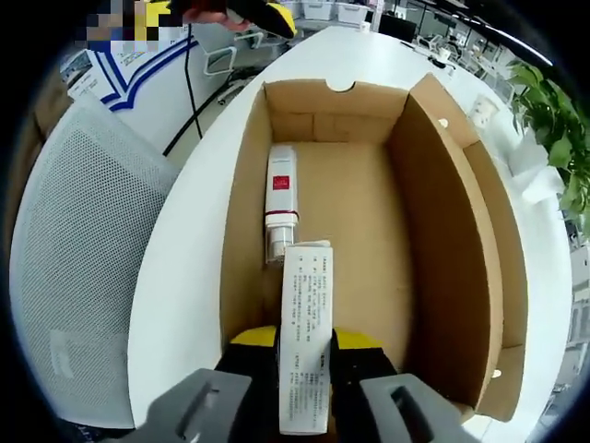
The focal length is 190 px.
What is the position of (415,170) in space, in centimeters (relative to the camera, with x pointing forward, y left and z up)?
(16.4, -10.9, 6.7)

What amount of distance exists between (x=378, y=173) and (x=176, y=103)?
1832mm

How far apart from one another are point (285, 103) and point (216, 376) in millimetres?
218

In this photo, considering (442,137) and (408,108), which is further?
(408,108)

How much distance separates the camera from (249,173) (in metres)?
0.13

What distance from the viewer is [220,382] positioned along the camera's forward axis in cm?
5.0

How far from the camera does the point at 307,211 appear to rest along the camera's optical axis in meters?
0.19

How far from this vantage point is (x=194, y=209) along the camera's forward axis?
0.20 metres

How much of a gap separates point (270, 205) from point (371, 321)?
13.5 cm

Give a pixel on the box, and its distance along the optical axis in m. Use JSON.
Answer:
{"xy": [369, 231], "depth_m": 0.182}

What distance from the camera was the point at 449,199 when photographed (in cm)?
12.1

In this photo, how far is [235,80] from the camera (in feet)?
4.63

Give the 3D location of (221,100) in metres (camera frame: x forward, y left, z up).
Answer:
(1.434, 0.829, 1.352)

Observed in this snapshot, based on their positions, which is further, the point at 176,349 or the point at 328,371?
the point at 176,349

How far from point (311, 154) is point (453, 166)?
0.15 m

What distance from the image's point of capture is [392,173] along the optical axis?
205mm

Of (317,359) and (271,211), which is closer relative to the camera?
(317,359)

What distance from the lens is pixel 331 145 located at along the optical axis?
0.715ft

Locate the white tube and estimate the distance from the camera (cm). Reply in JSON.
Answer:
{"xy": [280, 189], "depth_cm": 16.6}
